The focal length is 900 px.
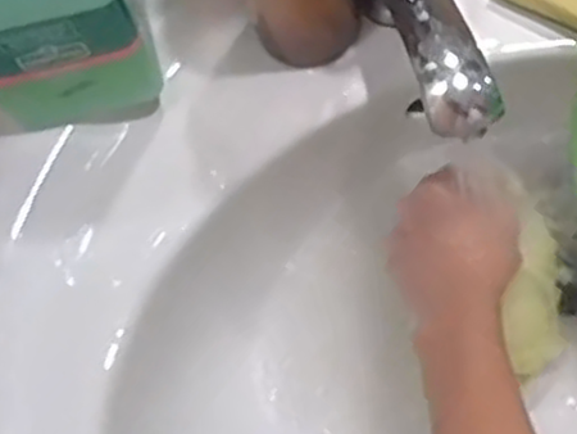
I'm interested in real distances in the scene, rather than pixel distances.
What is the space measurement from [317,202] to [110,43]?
212 mm

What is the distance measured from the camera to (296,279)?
0.61m

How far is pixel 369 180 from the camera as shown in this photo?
63.1 cm

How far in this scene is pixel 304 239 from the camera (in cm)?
61.5

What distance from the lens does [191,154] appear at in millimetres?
547

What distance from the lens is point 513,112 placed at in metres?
0.61

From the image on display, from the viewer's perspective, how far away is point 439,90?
18.18 inches

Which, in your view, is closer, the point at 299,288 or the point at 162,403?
the point at 162,403

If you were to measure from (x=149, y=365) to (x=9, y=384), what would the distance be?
77 millimetres

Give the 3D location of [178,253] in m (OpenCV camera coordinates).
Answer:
(-0.061, 0.020, 0.546)

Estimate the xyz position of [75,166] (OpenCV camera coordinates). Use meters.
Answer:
(-0.115, -0.029, 0.524)

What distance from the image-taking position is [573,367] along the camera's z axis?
0.57 m

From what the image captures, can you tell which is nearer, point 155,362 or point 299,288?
point 155,362

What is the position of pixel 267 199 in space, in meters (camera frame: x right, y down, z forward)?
(-0.013, -0.012, 0.604)

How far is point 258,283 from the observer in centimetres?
59.6

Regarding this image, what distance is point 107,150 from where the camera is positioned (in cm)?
53.0

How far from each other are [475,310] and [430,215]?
0.223 ft

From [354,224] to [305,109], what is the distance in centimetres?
11.8

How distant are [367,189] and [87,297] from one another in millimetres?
205

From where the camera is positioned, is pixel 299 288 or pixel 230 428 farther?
pixel 299 288
